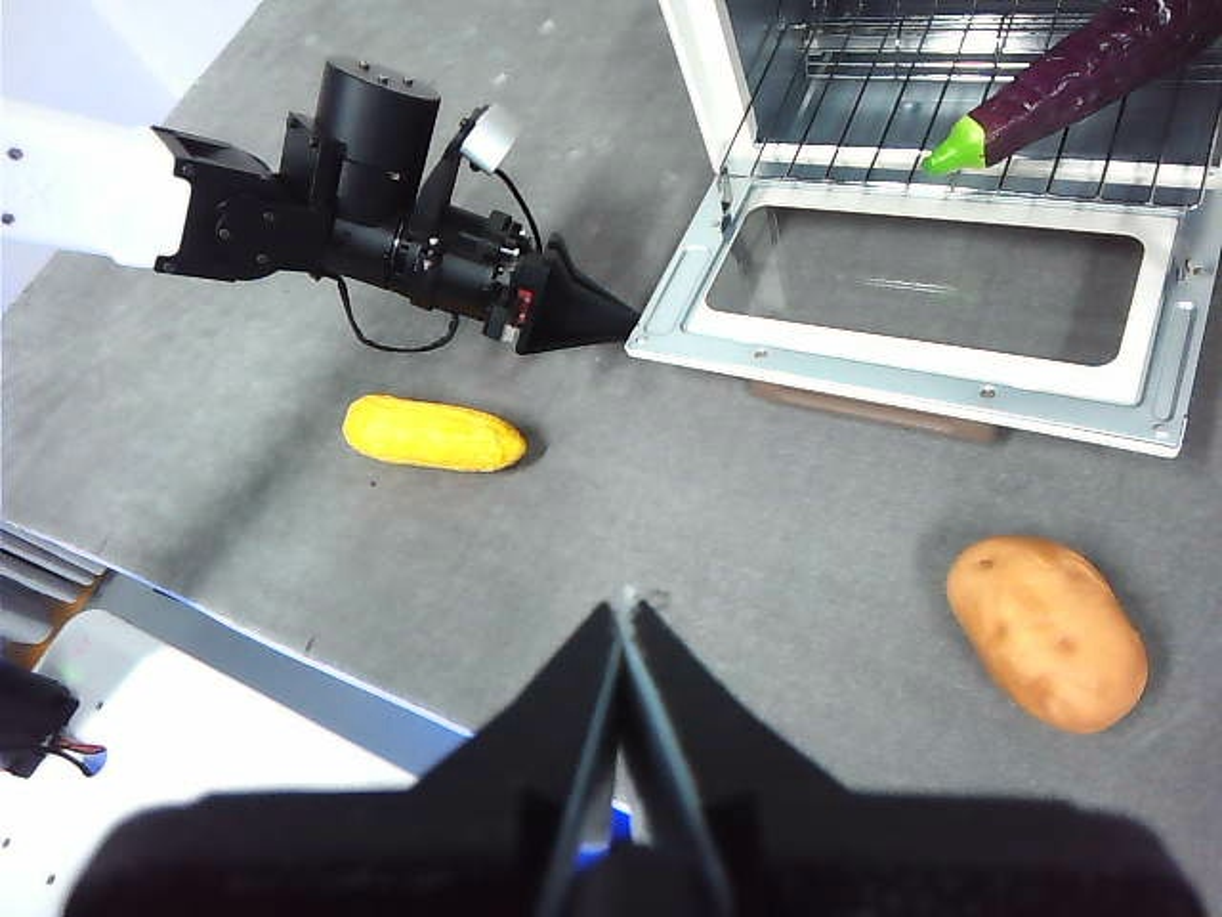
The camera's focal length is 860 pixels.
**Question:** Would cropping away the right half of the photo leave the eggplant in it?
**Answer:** No

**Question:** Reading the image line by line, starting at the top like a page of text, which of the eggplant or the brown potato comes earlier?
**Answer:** The eggplant

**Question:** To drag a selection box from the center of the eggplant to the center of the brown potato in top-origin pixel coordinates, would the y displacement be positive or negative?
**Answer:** Positive

